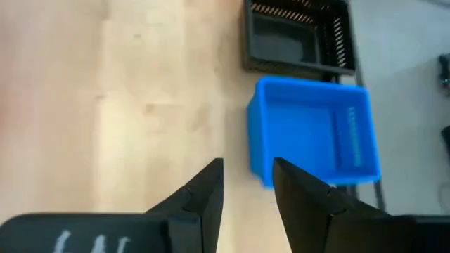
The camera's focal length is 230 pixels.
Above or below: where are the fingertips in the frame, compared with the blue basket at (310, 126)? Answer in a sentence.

The fingertips appear below the blue basket at (310, 126) in the frame.

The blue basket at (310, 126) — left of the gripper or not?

No.

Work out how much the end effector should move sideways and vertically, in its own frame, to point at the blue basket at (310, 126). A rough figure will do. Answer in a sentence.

The gripper should go 0.10 m right and 0.05 m down.

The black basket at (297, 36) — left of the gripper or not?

No.

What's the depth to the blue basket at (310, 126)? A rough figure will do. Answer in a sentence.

It's 0.31 m away.

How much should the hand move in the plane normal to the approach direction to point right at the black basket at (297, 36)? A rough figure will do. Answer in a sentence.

It's 0.09 m right and 0.06 m up.

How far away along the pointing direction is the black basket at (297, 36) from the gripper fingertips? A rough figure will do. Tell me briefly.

0.27 m from the fingertips.

